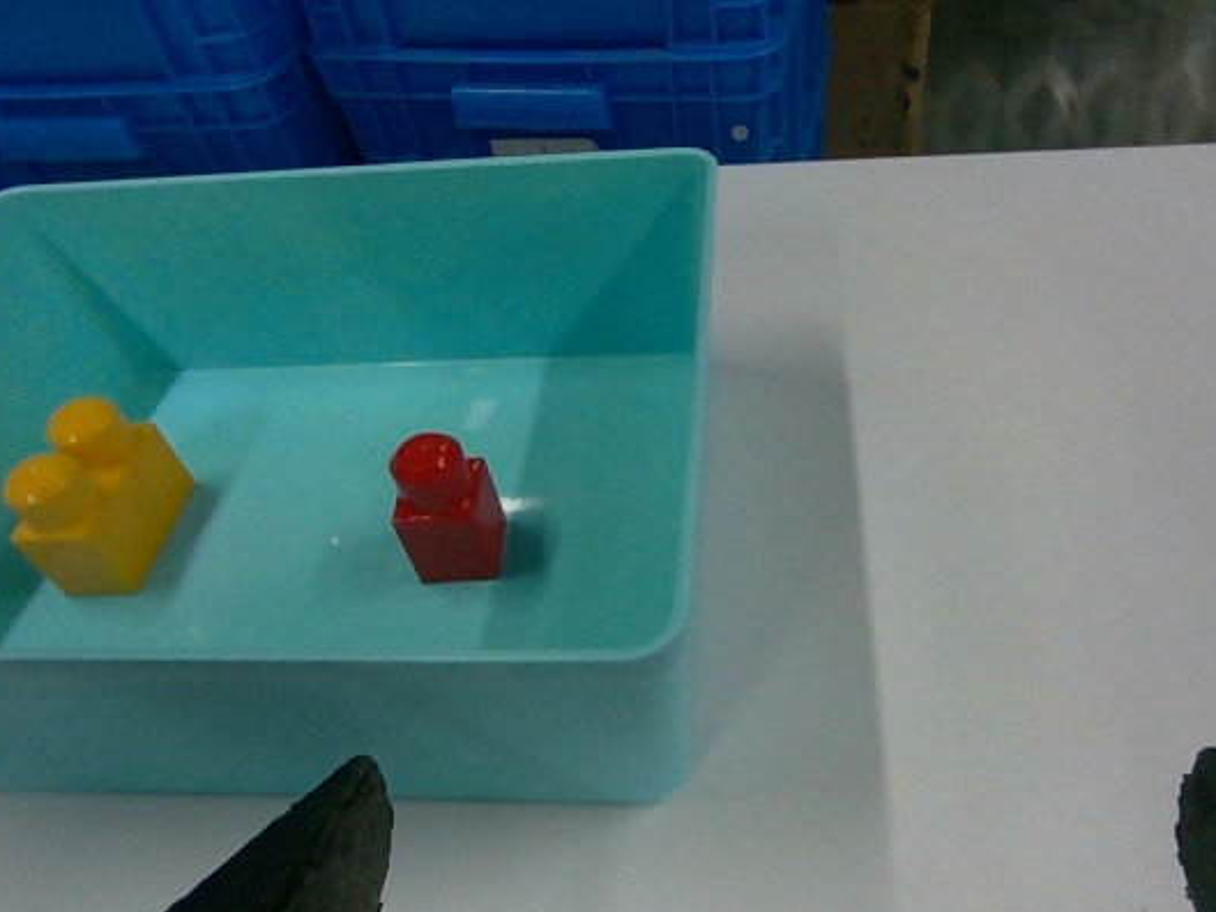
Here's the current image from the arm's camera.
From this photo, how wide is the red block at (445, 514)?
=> About 3.8 cm.
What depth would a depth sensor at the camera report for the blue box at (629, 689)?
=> About 22.7 cm.
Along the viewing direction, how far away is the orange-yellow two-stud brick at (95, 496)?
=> About 34.4 cm.
